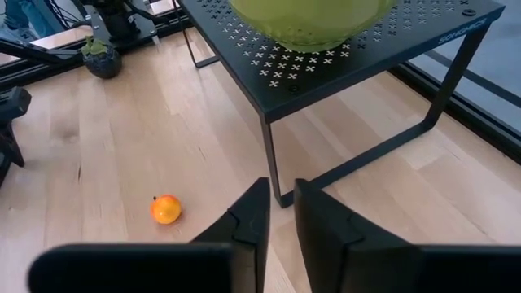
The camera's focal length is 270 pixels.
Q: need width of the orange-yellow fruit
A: 31 mm
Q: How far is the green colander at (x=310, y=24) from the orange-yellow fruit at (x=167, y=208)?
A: 232 mm
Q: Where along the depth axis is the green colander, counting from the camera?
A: 158 mm
